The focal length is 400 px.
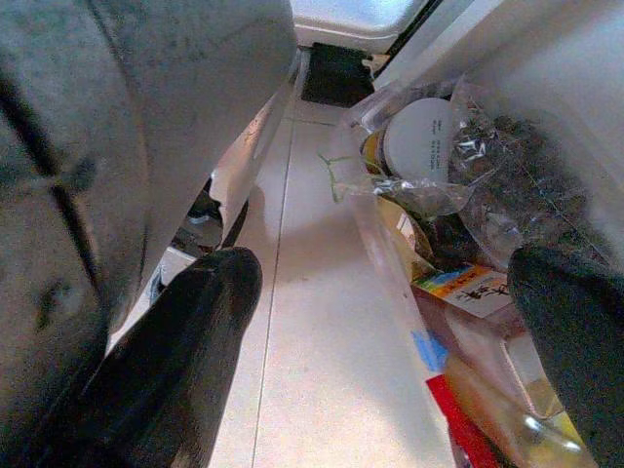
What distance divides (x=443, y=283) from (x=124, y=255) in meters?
0.23

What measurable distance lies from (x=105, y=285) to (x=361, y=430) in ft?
1.73

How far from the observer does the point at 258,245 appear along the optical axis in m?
0.58

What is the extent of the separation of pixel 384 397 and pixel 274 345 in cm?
16.3

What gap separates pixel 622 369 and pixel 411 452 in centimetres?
52.3

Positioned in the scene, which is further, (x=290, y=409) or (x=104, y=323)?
(x=290, y=409)

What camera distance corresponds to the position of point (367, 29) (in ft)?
1.55

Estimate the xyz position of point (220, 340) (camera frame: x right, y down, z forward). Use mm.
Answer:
(-16, 20, 72)

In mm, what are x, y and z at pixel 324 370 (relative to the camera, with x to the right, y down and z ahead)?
(17, 194, 539)

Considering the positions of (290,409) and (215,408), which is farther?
(290,409)

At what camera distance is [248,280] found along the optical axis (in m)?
0.09

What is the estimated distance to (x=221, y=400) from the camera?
0.08m

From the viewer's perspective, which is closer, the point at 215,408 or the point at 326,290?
the point at 215,408

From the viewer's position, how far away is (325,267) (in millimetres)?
580

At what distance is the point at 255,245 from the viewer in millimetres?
577

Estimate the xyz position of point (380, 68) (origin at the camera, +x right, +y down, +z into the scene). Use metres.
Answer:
(0.084, -0.195, 0.480)

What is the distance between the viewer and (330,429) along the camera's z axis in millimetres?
520

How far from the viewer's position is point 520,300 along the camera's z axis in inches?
3.73

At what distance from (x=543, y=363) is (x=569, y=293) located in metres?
0.02

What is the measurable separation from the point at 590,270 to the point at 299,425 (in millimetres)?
522

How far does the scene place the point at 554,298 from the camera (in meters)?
0.08
